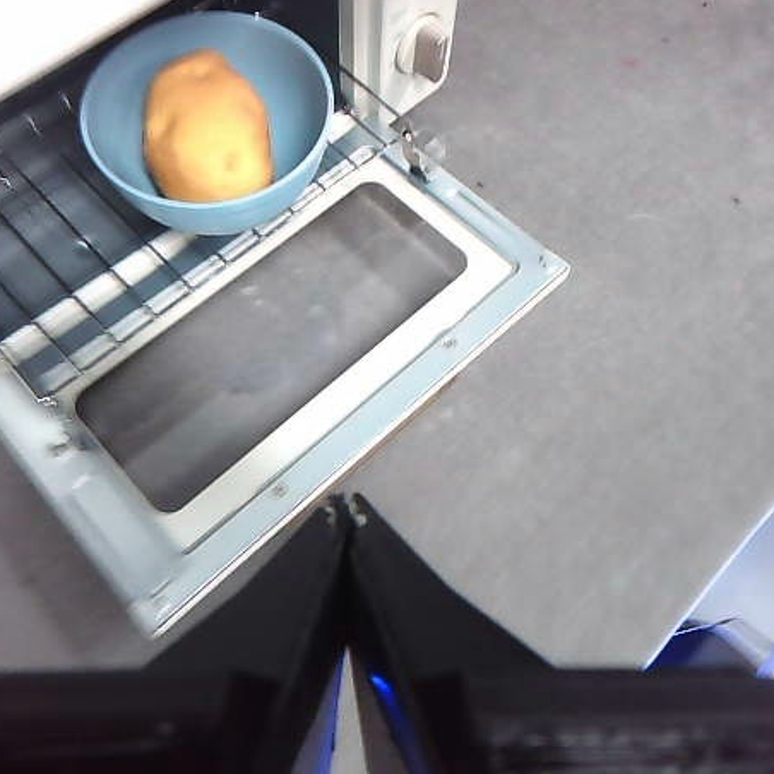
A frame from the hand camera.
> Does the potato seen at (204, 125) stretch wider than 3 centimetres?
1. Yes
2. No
1
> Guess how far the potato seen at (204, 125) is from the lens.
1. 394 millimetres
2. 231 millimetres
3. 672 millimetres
1
